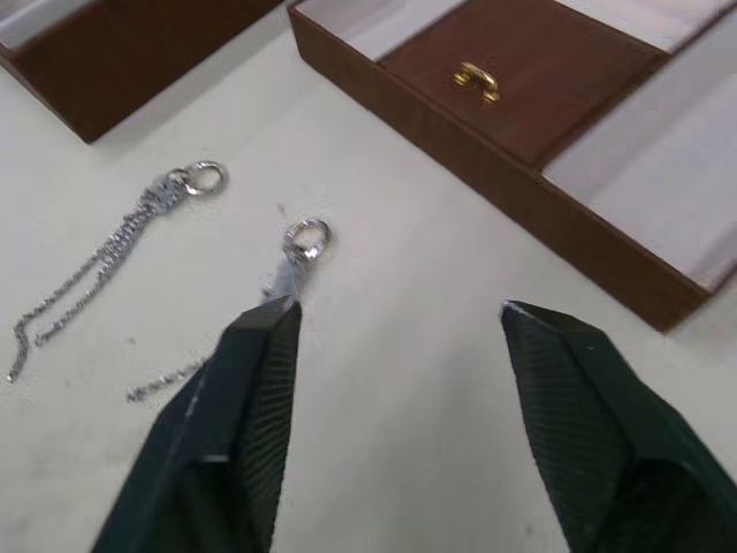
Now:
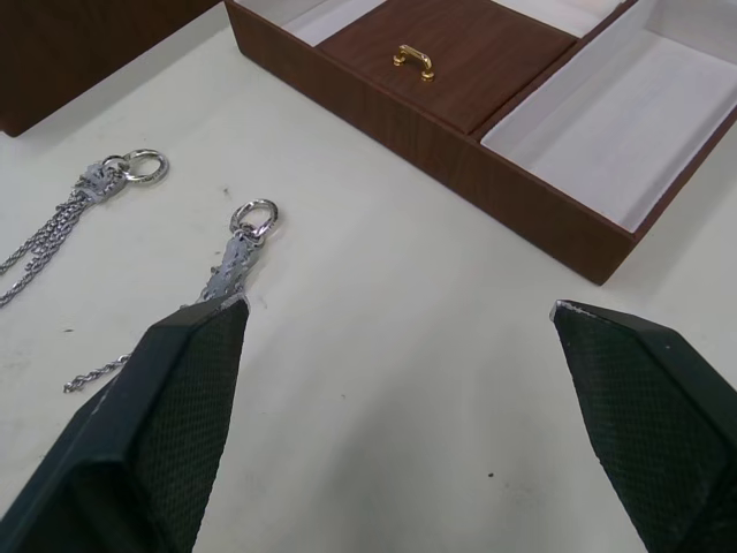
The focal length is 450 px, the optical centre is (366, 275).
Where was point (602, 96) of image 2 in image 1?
[687, 114]
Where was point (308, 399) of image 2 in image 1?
[350, 431]
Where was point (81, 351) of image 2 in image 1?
[142, 363]
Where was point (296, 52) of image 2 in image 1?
[357, 66]
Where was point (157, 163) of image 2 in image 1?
[216, 175]
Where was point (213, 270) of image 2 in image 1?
[264, 292]
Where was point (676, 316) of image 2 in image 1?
out of view
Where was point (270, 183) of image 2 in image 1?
[324, 200]
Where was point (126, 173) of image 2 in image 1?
[187, 186]
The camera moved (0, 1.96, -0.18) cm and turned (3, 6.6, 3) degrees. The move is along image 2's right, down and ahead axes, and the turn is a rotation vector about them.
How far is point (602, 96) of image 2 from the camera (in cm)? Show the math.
In image 1: (687, 114)
Lens distortion: small
With the camera's turn undone = (687, 114) rotated by (-3, -6.6, -3) degrees = (603, 136)
Parallax in y = 136 - 96 = 40 px
Pixels from centre = 136 - 275 = -139 px
Depth = (focal length · move down - pixels from centre · move ahead) / parallax = (450 · 1.96 - (-139) · (-0.18)) / 40 = (882 - 25.02) / 40 = 856.98 / 40 = 21.4 cm
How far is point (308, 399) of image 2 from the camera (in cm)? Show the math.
In image 1: (350, 431)
Lens distortion: small
With the camera's turn undone = (350, 431) rotated by (-3, -6.6, -3) degrees = (306, 462)
Parallax in y = 462 - 399 = 63 px
Pixels from centre = 462 - 275 = 187 px
Depth = (focal length · move down - pixels from centre · move ahead) / parallax = (450 · 1.96 - 187 · (-0.18)) / 63 = (882 - (-33.66)) / 63 = 915.66 / 63 = 14.5 cm
